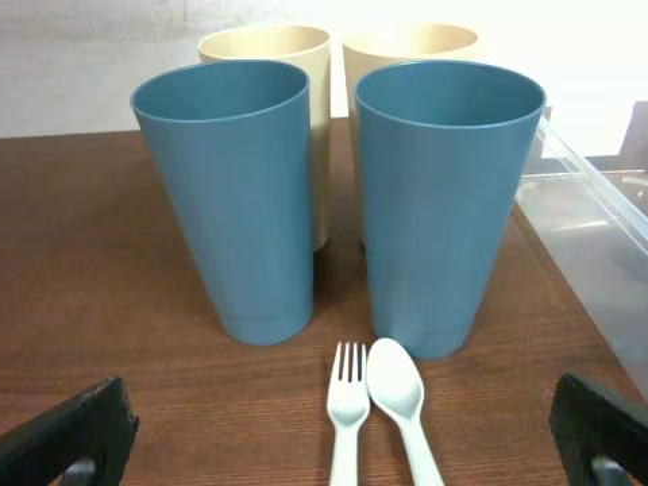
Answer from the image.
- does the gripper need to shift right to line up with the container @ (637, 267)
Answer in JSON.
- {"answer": true}
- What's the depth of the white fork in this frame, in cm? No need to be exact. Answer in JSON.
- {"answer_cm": 27}
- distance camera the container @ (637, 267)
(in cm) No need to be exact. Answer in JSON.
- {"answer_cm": 23}
